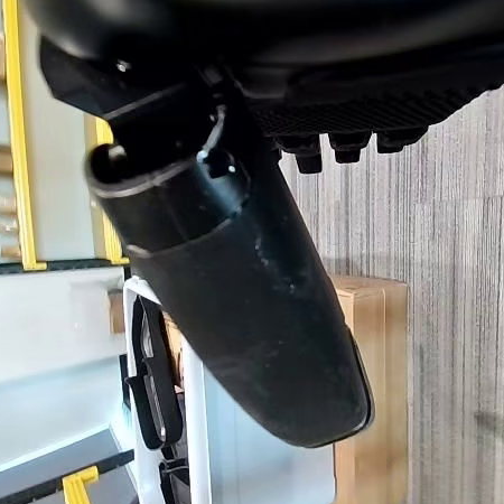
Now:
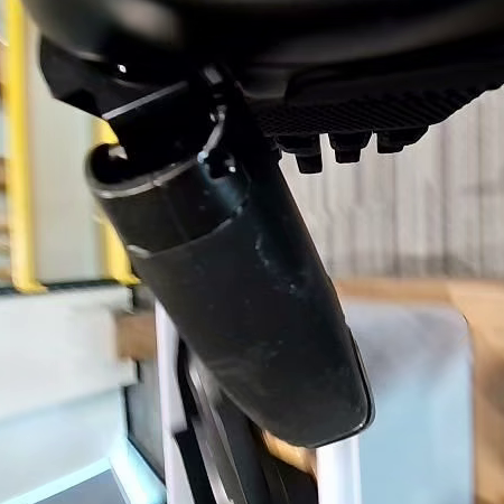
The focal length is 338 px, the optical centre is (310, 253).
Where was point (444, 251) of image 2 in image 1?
[348, 258]
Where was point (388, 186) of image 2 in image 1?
[315, 202]
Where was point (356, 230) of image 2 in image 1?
hidden
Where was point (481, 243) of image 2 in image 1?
[370, 255]
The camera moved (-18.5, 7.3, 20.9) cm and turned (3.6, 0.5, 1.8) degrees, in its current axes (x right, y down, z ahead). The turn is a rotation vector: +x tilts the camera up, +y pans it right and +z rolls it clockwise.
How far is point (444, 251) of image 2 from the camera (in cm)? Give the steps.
In image 1: (348, 258)
Lens distortion: small
With the camera's turn undone = (348, 258) rotated by (-3.6, -0.5, -1.8) degrees = (346, 278)
Shift in x = 346 − 444 = -98 px
Pixels from centre = 346 − 310 = 36 px
Depth = (focal length × move right − pixels from centre × move ahead) / shift = (338 × (-18.5) − 36 × 20.9) / (-98) = (-6253 − 752.4) / (-98) = -7005.4 / (-98) = 71.5 cm
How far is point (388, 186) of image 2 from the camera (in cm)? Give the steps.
In image 1: (315, 202)
Lens distortion: small
With the camera's turn undone = (315, 202) rotated by (-3.6, -0.5, -1.8) degrees = (311, 223)
Shift in x = 311 − 388 = -77 px
Pixels from centre = 311 − 310 = 1 px
Depth = (focal length × move right − pixels from centre × move ahead) / shift = (338 × (-18.5) − 1 × 20.9) / (-77) = (-6253 − 20.9) / (-77) = -6273.9 / (-77) = 81.5 cm
